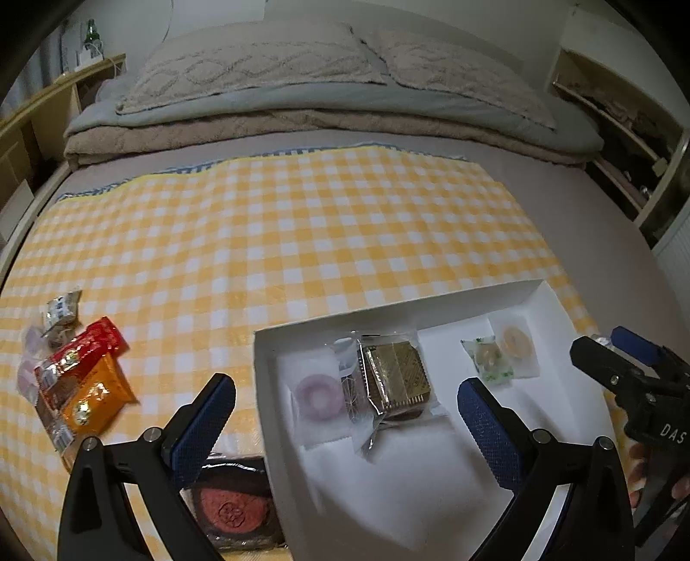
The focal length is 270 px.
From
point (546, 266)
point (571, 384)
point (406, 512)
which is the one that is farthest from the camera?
point (546, 266)

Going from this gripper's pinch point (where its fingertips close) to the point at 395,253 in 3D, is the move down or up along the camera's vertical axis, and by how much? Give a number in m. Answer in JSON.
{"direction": "up", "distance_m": 0.075}

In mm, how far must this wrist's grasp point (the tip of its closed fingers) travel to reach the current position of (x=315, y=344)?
105

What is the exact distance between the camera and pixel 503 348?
242mm

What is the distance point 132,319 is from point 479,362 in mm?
350

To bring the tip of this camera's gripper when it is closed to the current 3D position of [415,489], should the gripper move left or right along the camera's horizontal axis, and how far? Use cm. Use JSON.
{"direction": "right", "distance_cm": 5.4}

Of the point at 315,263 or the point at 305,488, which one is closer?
the point at 305,488

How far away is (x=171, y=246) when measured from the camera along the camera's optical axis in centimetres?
28.4

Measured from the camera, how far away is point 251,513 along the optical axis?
0.14 m

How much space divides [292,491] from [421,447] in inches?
4.10

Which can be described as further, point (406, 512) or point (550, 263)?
point (550, 263)

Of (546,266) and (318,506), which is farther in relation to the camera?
(546,266)

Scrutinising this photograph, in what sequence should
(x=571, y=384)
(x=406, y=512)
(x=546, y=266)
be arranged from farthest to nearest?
(x=546, y=266), (x=571, y=384), (x=406, y=512)

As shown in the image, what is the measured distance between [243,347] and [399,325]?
14.2 cm

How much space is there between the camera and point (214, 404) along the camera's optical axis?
0.276 feet

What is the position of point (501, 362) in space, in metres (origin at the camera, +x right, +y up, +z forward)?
(0.154, -0.073, 0.232)

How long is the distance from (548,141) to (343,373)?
1205 mm

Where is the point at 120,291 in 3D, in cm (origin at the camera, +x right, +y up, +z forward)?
(-25.7, -0.4, 23.6)

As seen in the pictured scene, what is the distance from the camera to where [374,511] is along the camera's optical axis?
0.15m

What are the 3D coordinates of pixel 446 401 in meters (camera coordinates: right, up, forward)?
(0.086, -0.096, 0.208)

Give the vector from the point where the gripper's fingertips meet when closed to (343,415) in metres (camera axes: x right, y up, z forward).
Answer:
(-0.002, -0.063, 0.065)

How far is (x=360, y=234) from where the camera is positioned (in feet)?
1.05

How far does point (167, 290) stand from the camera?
249 mm

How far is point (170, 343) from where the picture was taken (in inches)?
8.50

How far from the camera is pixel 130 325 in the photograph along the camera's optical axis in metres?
0.22

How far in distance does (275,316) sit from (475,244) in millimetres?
265

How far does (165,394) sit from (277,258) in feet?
0.59
